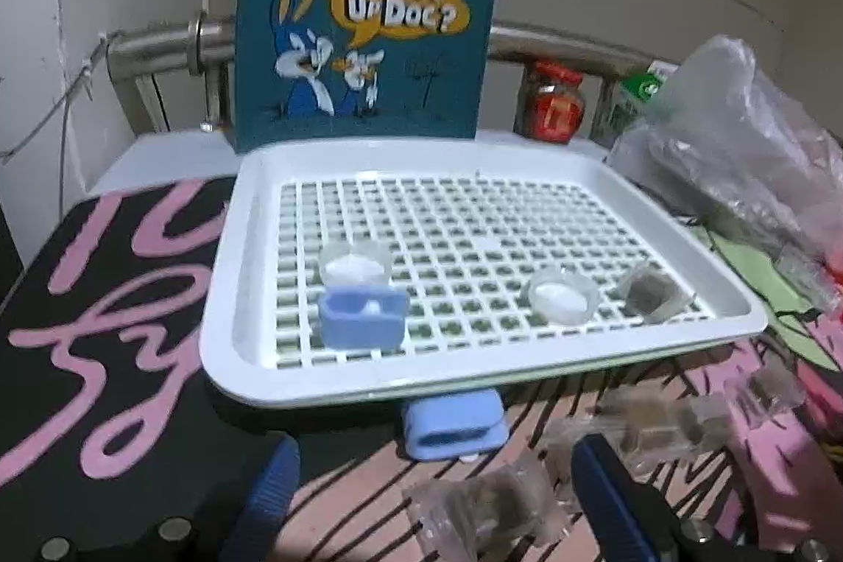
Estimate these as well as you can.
Which direction should the blue clip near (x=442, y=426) be pushed, toward the camera or away from the camera, so it ends up the same distance from the lens as the red-lidded jar? Answer: Away from the camera
If the photo were a map with north at the top, would the blue clip be north of the red-lidded jar? Answer: No
